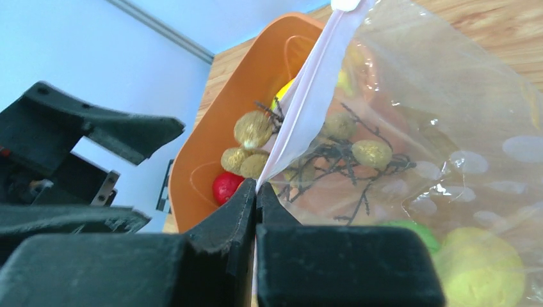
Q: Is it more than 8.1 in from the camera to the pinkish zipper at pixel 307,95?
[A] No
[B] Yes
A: A
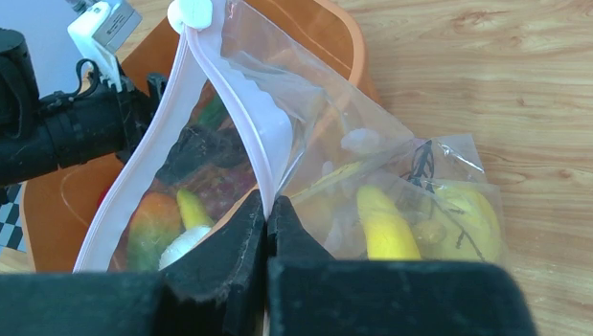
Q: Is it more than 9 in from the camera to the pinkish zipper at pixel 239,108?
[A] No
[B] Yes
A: A
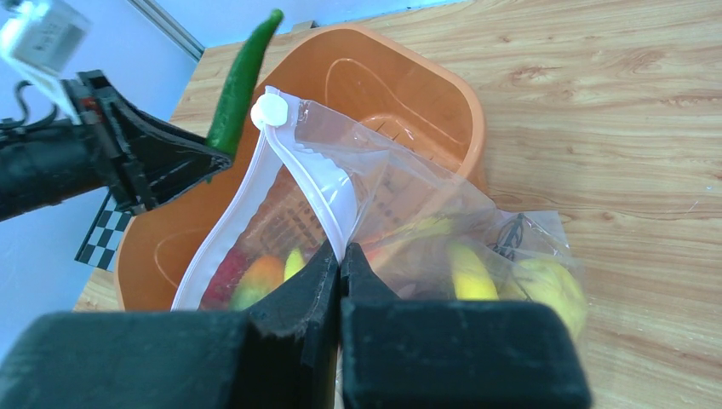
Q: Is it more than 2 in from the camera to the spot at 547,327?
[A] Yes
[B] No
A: B
